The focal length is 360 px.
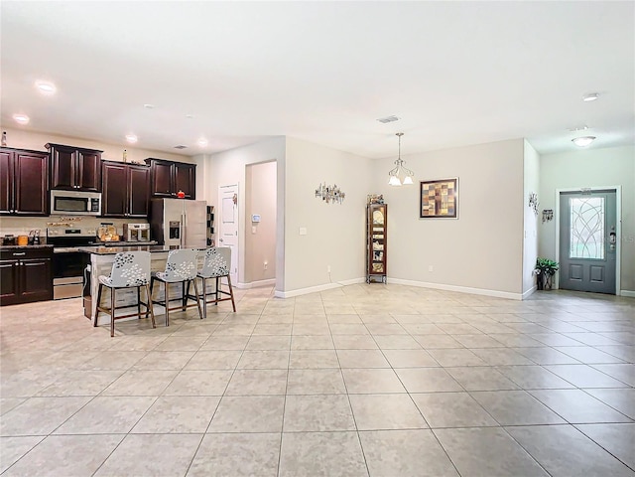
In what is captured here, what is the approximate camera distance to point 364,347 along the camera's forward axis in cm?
367

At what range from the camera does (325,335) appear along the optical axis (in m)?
4.06

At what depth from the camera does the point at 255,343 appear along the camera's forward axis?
3758 millimetres

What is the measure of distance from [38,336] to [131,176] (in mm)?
3724

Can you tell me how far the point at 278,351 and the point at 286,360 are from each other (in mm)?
249

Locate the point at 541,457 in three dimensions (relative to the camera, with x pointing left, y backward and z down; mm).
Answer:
(-1212, -1935, 1186)

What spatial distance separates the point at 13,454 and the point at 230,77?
134 inches

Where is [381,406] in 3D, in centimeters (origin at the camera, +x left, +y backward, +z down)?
(-44, -246, 116)

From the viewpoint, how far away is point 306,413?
7.76ft

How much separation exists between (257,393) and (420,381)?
1.29 m

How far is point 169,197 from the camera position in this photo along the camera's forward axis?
7355mm

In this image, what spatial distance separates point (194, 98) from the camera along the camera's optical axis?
430cm

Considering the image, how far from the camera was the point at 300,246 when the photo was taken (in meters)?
6.30

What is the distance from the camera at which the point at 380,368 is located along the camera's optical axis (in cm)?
313

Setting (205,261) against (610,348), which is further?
(205,261)

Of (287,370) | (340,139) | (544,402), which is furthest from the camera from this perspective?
(340,139)

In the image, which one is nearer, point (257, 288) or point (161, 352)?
point (161, 352)

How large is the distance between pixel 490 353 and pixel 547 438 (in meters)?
1.44

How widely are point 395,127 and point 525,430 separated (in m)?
4.34

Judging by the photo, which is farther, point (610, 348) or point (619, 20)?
point (610, 348)

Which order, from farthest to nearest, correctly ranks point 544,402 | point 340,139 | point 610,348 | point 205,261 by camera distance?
point 340,139
point 205,261
point 610,348
point 544,402

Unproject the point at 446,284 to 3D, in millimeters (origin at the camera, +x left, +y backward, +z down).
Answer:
(-2506, -6910, 893)

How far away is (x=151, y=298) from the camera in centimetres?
447
